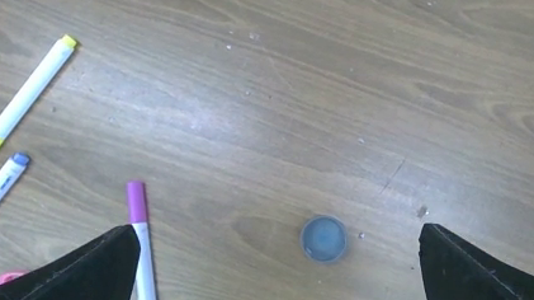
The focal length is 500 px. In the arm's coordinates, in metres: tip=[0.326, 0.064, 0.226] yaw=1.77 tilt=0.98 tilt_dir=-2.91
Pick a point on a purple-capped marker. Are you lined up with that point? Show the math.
Purple-capped marker: pixel (15, 167)
Spot straight below the gripper: (304, 229)
Error right in the picture ≈ -0.212 m
Error up in the picture ≈ 0.048 m
Picture right, in the arm's axes = (cos(yaw), sin(yaw)) = (cos(1.77), sin(1.77)) = (-0.198, 0.980)
Picture up, in the arm's axes = (-sin(yaw), cos(yaw)) = (-0.980, -0.198)
Move = error right × picture right + error up × picture up = -0.212 × (-0.198, 0.980) + 0.048 × (-0.980, -0.198) = (-0.005, -0.217) m
New position = tip + move = (0.326, 0.064) + (-0.005, -0.217) = (0.321, -0.153) m
Length of the move = √((-0.005)² + (-0.217)²) = 0.217 m
Lined up (within 0.02 m)? 0.217 ≥ 0.02, so no
